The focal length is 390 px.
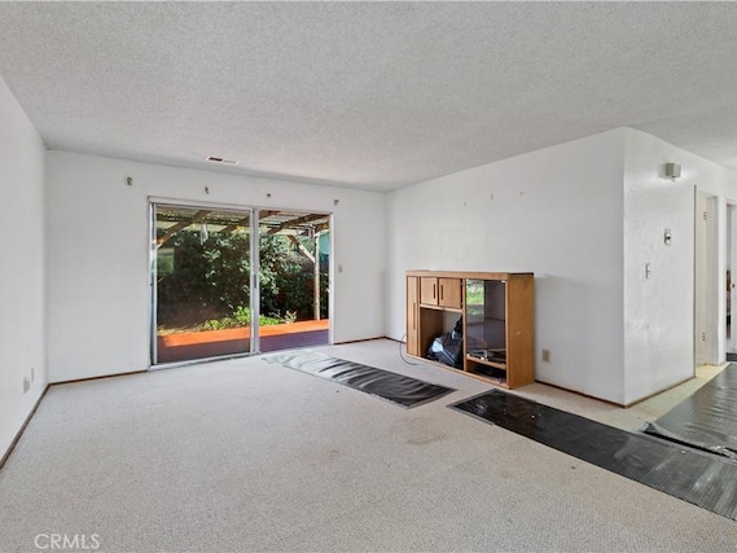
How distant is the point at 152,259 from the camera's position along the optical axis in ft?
14.9

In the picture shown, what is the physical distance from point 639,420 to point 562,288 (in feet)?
4.20

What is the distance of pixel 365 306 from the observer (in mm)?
6238

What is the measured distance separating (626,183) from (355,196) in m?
3.70

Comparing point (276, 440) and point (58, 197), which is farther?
point (58, 197)

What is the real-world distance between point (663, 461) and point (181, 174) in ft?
17.1

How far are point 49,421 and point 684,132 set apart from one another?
5.83 metres

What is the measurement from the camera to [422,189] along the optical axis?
5.65 m

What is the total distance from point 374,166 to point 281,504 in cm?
366

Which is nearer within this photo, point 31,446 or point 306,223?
point 31,446

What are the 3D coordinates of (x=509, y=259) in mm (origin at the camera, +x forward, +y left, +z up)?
(4360, -1580, 189)

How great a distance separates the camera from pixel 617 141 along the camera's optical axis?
3344mm

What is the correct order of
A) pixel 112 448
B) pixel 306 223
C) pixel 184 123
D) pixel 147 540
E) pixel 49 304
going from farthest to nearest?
pixel 306 223 → pixel 49 304 → pixel 184 123 → pixel 112 448 → pixel 147 540

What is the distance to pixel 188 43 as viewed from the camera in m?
2.04

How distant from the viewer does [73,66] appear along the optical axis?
230 centimetres

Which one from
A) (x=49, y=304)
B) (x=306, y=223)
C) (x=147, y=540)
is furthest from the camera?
(x=306, y=223)

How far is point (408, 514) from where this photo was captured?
1919 mm

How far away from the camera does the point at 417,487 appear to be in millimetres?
2148

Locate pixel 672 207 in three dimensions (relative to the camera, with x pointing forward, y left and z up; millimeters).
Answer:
(3817, -2984, 673)

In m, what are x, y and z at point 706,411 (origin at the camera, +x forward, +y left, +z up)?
(3.22, -2.80, -1.11)

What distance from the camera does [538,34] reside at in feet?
6.44

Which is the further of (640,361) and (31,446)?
(640,361)

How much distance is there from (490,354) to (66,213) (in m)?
4.66
